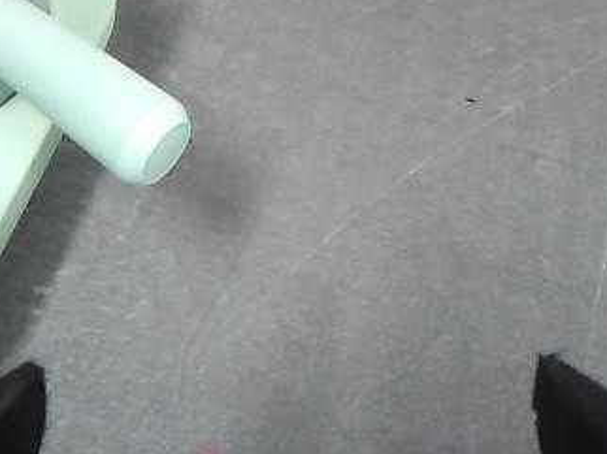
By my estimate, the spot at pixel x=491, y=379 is 386 millimeters from the camera.
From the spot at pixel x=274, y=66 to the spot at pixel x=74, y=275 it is 170 millimeters.
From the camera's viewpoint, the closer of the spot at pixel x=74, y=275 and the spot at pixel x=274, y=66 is the spot at pixel x=74, y=275.
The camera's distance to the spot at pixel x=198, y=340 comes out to 362 millimeters.
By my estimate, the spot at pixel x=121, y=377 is 344 millimeters from the camera.
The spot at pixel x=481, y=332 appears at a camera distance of 399 millimeters.
